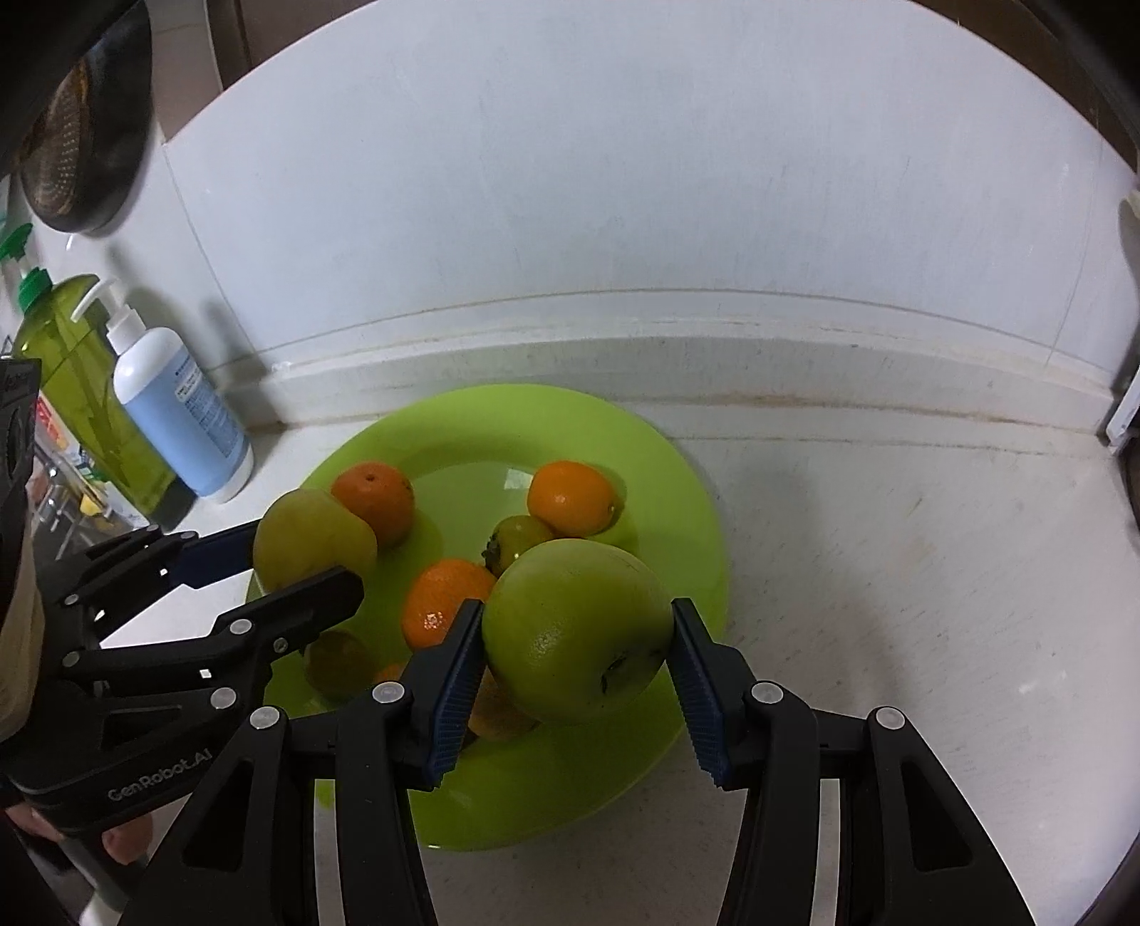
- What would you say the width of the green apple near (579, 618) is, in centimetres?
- around 4.5 cm
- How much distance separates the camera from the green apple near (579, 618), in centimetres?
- around 9.2 cm
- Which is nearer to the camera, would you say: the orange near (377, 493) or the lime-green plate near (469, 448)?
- the orange
